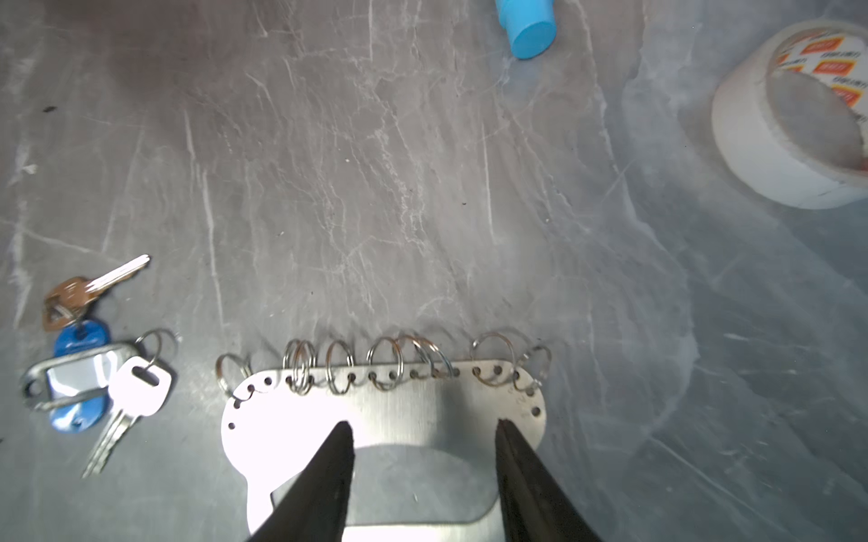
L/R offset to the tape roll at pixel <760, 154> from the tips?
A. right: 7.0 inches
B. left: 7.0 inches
A. right: 7.0 inches
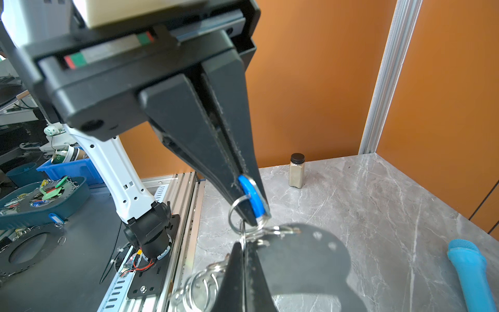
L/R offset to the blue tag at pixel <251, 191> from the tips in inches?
right: 0.2 inches
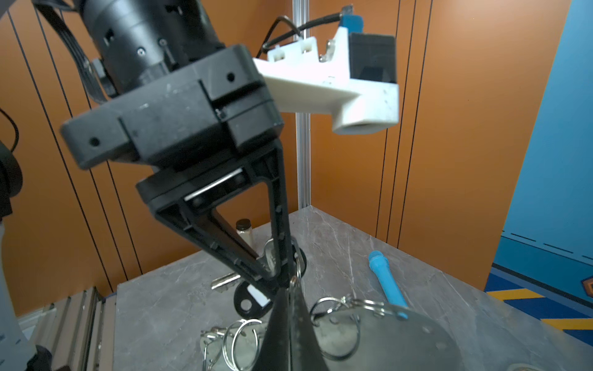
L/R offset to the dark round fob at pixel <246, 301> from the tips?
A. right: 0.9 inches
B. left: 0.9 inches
B. left: 0.9 inches
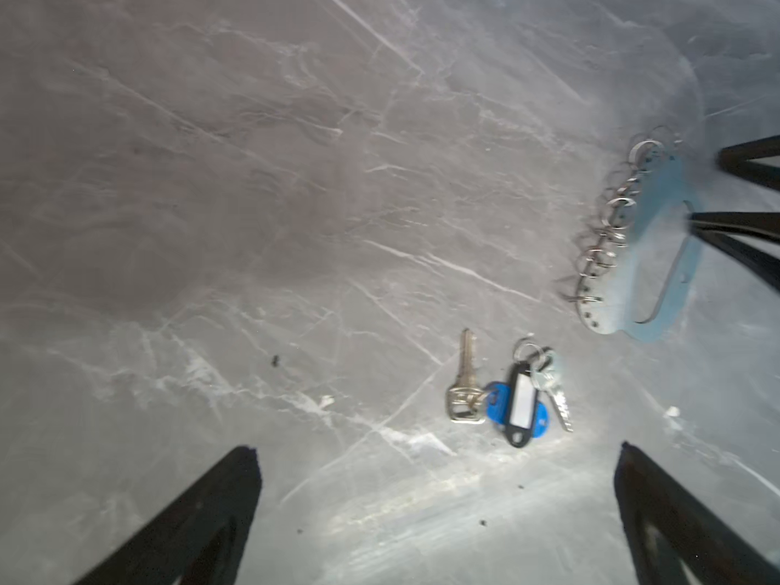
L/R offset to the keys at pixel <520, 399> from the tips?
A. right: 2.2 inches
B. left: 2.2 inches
A. right: 2.2 inches
